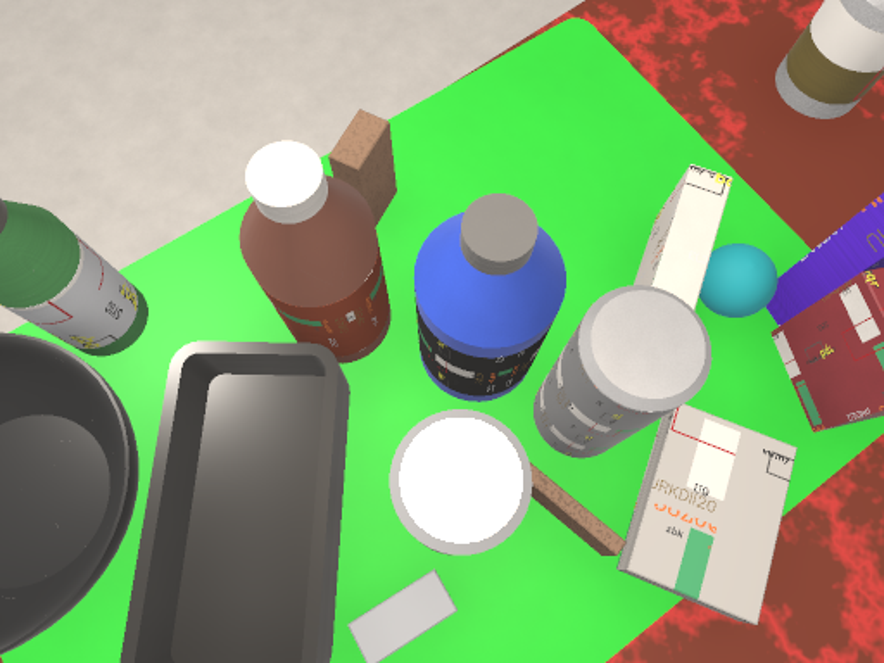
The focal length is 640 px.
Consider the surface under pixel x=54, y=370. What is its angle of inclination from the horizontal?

Approx. 56 degrees

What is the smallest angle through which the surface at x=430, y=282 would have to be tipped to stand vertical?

Approx. 36 degrees

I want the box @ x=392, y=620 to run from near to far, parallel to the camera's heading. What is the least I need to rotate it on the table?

Approx. 58 degrees

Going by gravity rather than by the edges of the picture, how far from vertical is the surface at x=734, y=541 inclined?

Approx. 90 degrees

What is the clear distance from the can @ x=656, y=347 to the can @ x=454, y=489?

Approx. 0.037m

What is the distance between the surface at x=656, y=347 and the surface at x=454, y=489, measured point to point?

Approx. 0.096m

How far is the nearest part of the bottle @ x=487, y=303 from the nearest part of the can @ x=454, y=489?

Approx. 0.034m

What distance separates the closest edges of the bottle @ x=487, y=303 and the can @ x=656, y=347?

Approx. 0.011m

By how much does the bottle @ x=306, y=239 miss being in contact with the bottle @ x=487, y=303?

Approx. 0.020m

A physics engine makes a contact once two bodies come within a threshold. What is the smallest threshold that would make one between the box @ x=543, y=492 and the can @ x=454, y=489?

Approx. 0.008m

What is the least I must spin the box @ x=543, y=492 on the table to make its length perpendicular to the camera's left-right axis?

Approx. 51 degrees

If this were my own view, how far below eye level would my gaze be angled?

Approx. 71 degrees

